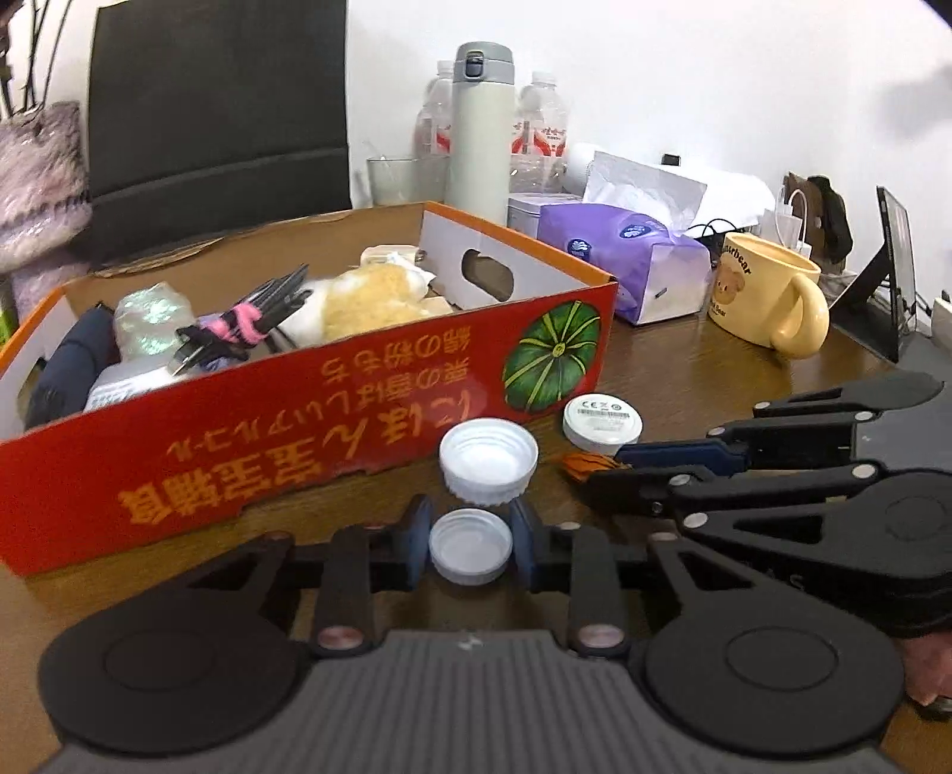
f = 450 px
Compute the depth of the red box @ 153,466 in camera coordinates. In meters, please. 0.123
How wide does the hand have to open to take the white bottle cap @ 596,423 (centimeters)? 3.9
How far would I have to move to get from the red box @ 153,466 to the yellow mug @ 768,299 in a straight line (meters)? 0.391
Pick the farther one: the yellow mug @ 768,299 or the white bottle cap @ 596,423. yellow mug
